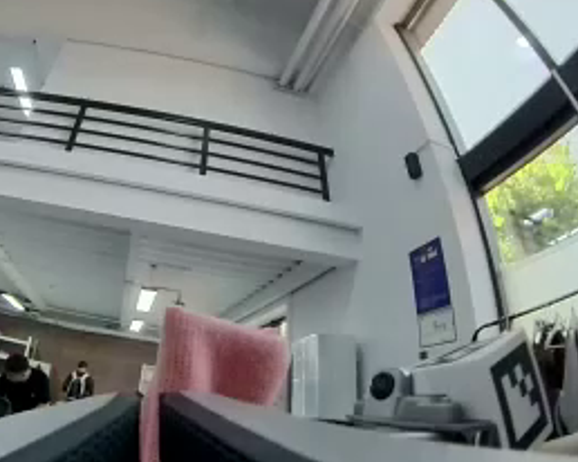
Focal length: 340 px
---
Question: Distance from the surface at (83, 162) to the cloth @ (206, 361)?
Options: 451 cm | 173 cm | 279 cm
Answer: 279 cm

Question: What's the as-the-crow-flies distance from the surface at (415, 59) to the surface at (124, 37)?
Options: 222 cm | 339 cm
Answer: 339 cm

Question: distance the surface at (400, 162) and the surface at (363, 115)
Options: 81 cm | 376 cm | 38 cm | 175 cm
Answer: 81 cm

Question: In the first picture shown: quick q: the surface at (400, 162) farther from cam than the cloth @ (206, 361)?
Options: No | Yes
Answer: Yes

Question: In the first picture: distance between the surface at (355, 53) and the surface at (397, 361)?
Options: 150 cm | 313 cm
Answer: 313 cm

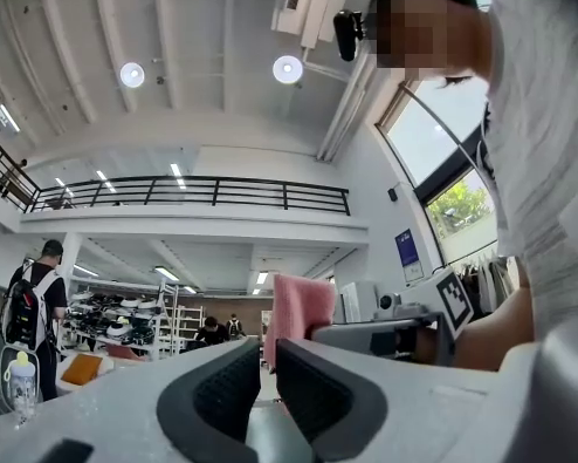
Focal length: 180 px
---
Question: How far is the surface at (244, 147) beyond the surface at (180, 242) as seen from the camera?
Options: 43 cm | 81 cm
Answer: 81 cm

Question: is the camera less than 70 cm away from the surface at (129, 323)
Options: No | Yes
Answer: No

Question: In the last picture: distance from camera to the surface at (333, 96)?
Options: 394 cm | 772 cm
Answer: 394 cm

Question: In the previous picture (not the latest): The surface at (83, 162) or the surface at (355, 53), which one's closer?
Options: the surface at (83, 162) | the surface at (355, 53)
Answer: the surface at (83, 162)

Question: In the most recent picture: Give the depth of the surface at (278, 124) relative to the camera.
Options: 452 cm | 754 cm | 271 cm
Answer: 452 cm

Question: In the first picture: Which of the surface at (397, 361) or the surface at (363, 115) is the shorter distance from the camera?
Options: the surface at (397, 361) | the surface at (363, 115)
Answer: the surface at (397, 361)

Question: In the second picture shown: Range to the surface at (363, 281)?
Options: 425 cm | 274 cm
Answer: 274 cm

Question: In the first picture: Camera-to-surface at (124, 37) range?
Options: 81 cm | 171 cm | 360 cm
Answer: 360 cm

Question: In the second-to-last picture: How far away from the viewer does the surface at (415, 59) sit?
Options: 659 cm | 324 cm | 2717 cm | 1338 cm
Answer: 324 cm

